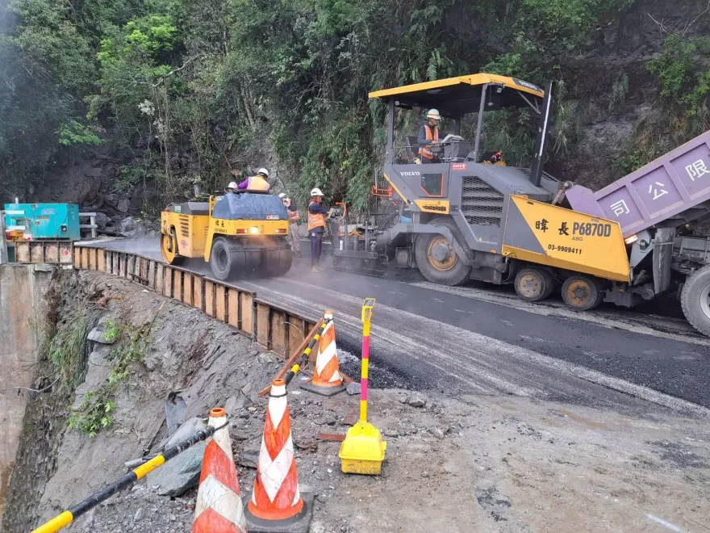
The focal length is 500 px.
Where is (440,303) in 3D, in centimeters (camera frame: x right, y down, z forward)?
(129, 55, 757)

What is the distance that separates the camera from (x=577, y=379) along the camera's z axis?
489 centimetres

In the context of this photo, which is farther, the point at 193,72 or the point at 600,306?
the point at 193,72

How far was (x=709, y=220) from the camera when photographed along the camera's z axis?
7504 millimetres

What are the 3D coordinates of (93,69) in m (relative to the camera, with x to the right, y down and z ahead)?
(-11.15, -8.36, 21.50)

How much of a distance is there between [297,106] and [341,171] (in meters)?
3.48

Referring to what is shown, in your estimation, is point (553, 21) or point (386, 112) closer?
point (553, 21)

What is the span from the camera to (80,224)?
19.3 metres

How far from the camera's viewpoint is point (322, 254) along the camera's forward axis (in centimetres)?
1141

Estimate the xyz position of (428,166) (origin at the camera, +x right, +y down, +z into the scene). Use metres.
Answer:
(1.27, -1.72, 8.70)

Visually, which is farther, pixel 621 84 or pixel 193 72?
pixel 193 72

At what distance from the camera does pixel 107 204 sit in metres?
22.7

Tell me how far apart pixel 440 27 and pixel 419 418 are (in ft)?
37.0

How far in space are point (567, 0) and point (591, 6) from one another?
0.52 meters

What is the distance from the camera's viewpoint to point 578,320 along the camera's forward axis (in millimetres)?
6652

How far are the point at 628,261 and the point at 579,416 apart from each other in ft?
10.5

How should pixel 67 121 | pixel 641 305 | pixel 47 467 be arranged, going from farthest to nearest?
pixel 67 121
pixel 47 467
pixel 641 305

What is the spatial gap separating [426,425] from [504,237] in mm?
4412

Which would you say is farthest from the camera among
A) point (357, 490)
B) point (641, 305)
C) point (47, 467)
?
point (47, 467)

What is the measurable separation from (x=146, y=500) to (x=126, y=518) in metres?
0.16

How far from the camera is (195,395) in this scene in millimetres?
5930

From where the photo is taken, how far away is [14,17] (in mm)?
18203

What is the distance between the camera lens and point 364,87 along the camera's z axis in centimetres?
1495
